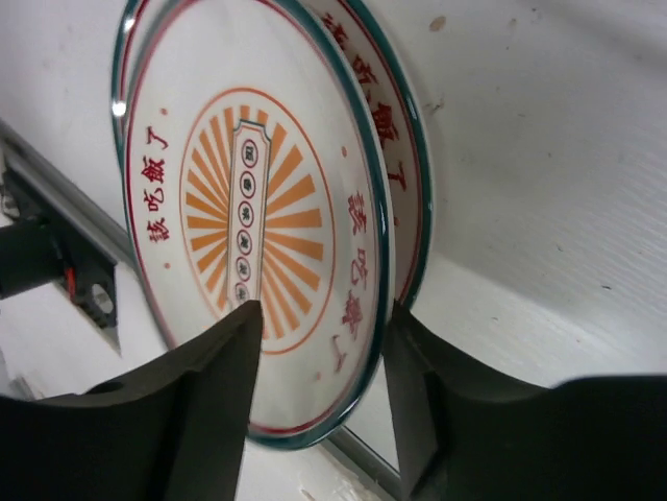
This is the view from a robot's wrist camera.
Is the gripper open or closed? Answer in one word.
Open
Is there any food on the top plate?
No, the top plate has no food on it.
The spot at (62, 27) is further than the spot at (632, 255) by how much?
approx. 142mm
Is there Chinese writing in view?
Yes, there are red Chinese characters on the plates.
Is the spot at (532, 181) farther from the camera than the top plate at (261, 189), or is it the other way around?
the top plate at (261, 189)
